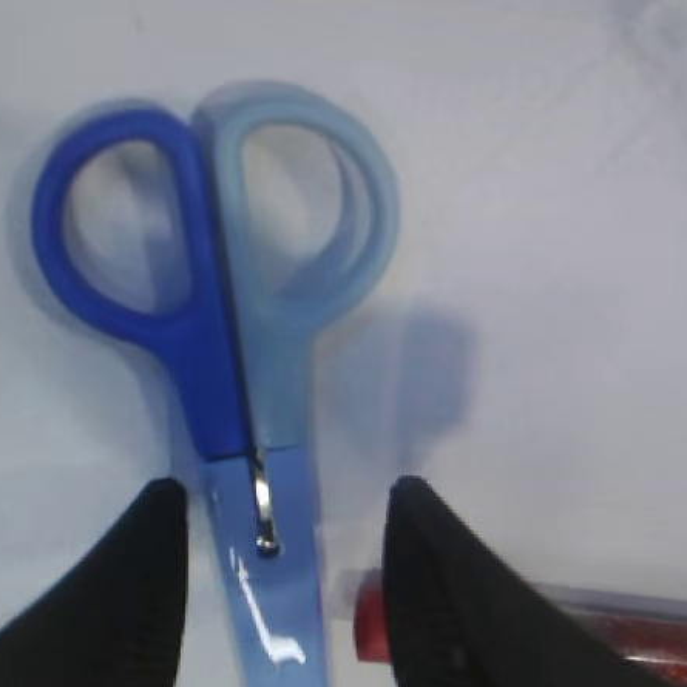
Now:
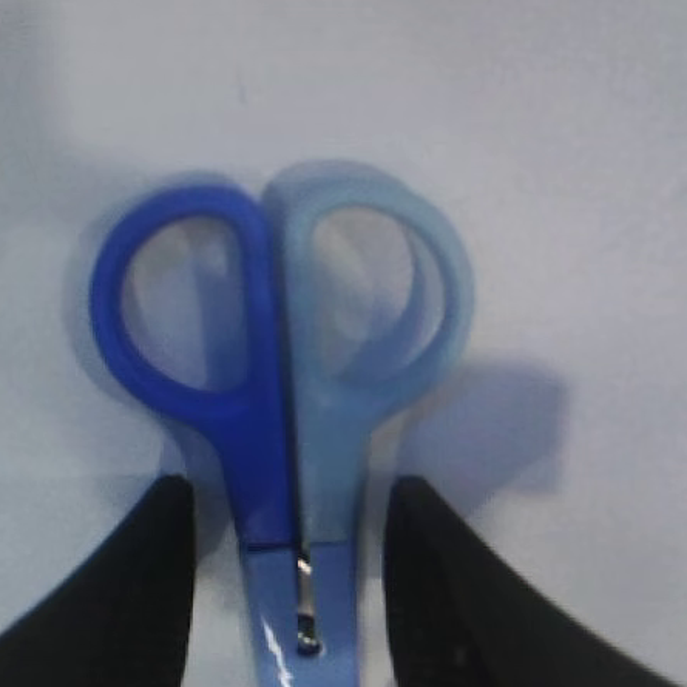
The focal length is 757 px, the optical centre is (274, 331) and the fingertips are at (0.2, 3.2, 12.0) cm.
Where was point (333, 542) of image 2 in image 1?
[285, 446]
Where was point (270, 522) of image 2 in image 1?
[224, 433]
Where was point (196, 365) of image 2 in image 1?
[142, 290]
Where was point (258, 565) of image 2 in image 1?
[215, 476]
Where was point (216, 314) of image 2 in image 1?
[156, 239]
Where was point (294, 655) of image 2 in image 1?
[254, 557]
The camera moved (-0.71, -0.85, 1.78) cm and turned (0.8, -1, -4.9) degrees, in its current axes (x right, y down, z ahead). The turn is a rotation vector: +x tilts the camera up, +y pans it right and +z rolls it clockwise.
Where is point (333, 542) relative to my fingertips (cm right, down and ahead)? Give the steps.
In image 1: (285, 446)
Lens distortion: small
With the camera's turn undone = (285, 446) rotated by (-0.8, 1, 4.9) degrees = (288, 458)
Parallax in y = 458 - 542 = -84 px
Pixels from centre = 458 - 331 = 127 px
Depth = (focal length * move down - pixels from centre * move ahead) / parallax = (757 * (-0.85) - 127 * 1.78) / (-84) = (-643.45 - 226.06) / (-84) = -869.51 / (-84) = 10.4 cm
Right of the camera = (x - centre x) * depth / focal length = (333 - 274) * 10.4 / 757 = 0.8 cm
Down from the camera = (y - centre y) * depth / focal length = (542 - 331) * 10.4 / 757 = 2.9 cm
From the fingertips = (right, down, depth) - fingertips = (0.8, 2.9, 10.4) - (0.2, 3.2, 12.0) = (0.6, -0.3, -1.6) cm
Would the fingertips close on that exact spot? yes
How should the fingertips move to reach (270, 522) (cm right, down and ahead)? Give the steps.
In image 1: (224, 433)
Lens distortion: small
With the camera's turn undone = (224, 433) rotated by (-0.8, 1, 4.9) degrees = (228, 440)
Parallax in y = 440 - 522 = -82 px
Pixels from centre = 440 - 331 = 109 px
Depth = (focal length * move down - pixels from centre * move ahead) / parallax = (757 * (-0.85) - 109 * 1.78) / (-82) = (-643.45 - 194.02) / (-82) = -837.47 / (-82) = 10.2 cm
Right of the camera = (x - centre x) * depth / focal length = (270 - 274) * 10.2 / 757 = -0.1 cm
Down from the camera = (y - centre y) * depth / focal length = (522 - 331) * 10.2 / 757 = 2.6 cm
From the fingertips = (right, down, depth) - fingertips = (-0.1, 2.6, 10.2) - (0.2, 3.2, 12.0) = (-0.3, -0.6, -1.8) cm
Would the fingertips close on that exact spot? maybe
